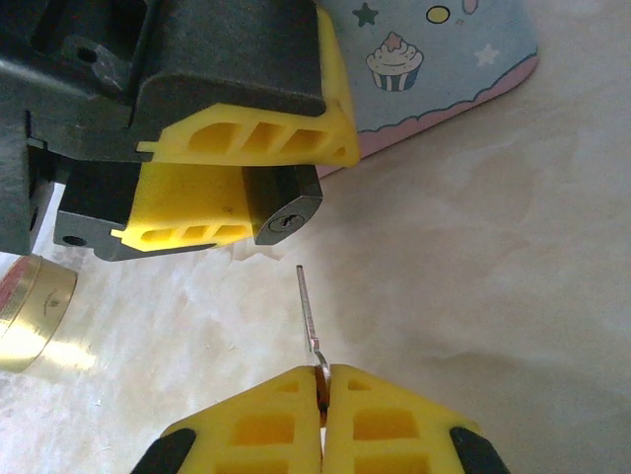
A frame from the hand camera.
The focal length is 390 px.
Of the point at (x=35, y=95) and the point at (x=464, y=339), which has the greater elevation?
The point at (x=35, y=95)
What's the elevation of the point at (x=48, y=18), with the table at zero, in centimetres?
10.1 centimeters
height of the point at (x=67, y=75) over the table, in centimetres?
9.4 centimeters
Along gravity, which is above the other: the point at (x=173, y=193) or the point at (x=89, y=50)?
The point at (x=89, y=50)
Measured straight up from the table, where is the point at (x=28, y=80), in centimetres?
9.8 centimeters
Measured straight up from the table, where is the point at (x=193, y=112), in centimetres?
7.5 centimeters
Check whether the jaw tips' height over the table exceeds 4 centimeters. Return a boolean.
False
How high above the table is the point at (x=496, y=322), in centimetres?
0.0 centimeters
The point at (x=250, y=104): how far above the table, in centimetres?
6.8 centimeters
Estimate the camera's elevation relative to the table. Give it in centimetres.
9.5 centimeters
